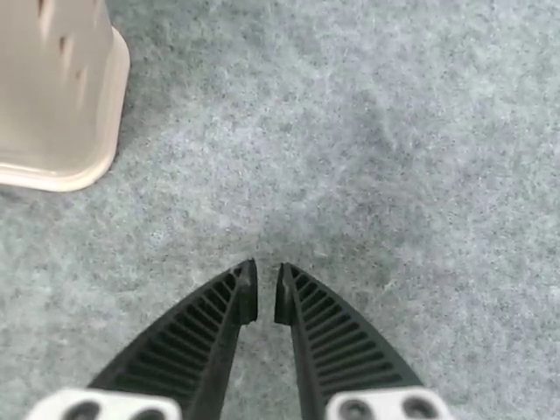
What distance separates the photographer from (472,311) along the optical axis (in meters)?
0.173

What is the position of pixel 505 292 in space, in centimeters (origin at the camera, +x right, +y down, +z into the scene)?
(10.2, 3.8, 17.8)

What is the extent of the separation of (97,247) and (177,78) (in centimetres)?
7.5

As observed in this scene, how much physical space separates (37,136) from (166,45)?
0.245 feet

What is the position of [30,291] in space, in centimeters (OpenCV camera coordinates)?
(-8.6, 3.0, 14.0)

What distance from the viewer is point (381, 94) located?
0.183m

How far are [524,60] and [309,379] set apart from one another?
0.202 meters

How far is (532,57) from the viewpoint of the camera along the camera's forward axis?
20.5 centimetres

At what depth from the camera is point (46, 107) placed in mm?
104

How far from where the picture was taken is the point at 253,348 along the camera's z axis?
0.495 feet

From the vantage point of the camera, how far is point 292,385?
0.151m

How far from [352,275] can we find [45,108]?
4.82 inches

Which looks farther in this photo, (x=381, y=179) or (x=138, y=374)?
(x=381, y=179)

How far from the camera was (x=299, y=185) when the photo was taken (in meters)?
0.167

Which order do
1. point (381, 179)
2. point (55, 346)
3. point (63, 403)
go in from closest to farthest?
point (63, 403), point (55, 346), point (381, 179)

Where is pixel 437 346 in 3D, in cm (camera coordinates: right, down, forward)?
(6.7, 5.9, 16.6)

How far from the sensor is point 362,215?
0.559ft

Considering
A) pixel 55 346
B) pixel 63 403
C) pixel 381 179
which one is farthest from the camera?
pixel 381 179

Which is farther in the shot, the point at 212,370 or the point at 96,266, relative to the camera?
the point at 96,266

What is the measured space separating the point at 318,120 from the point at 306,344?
0.107 meters

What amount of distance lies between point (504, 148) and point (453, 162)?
0.029m

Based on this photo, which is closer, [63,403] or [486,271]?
[63,403]

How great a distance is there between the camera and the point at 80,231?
147mm
